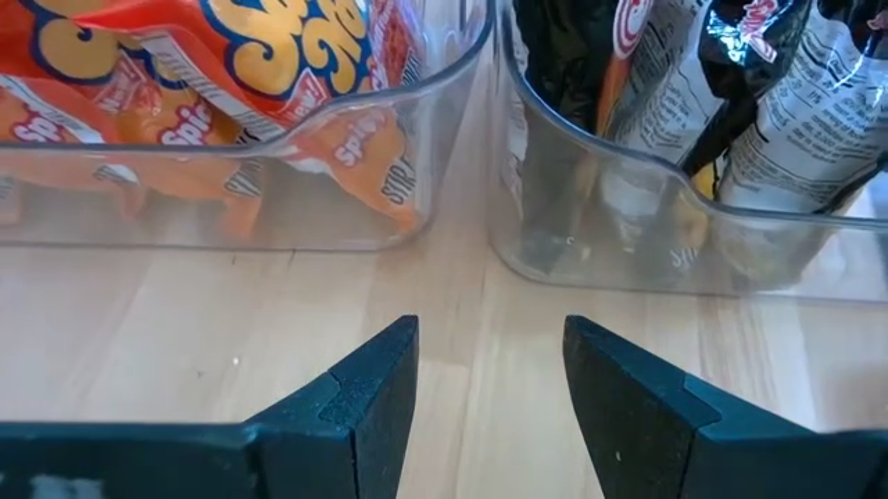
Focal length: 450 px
The horizontal offset in the image from the tool tip to the orange packet near (210,69) is 0.076 m left.
The forward offset of the orange packet near (210,69) from the gripper's fingertips along the approach axis is 0.035 m.
